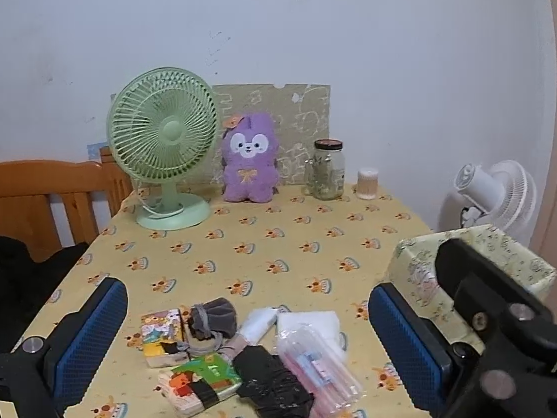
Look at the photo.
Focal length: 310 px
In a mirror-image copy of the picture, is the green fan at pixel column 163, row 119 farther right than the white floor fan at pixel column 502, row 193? yes
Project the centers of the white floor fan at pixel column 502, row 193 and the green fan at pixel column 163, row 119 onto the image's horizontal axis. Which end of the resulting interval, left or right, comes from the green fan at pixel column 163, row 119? left
